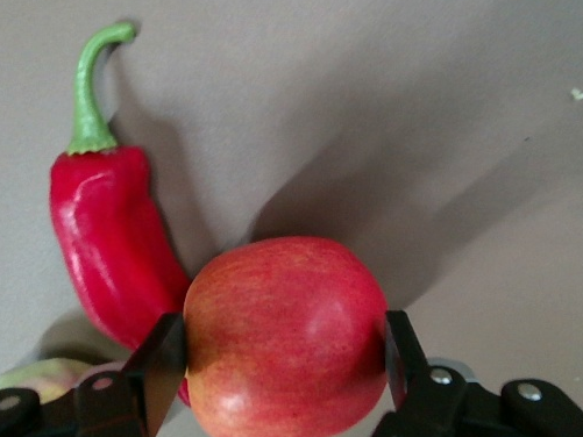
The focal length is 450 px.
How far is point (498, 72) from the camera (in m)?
0.165
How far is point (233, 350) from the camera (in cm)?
14.0
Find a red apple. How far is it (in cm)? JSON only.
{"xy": [285, 335], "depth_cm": 13.8}
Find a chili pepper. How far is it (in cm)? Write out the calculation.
Location: (108, 234)
Edge pixels: (49, 202), (151, 180)
Apparent size = √((151 − 49)² + (202 − 180)²) = 104 px
Physical size ≈ 3.8 cm
Depth = focal length × physical size ÷ apparent size = 450 × 3.8 ÷ 104 = 16.4 cm
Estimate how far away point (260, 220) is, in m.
0.197
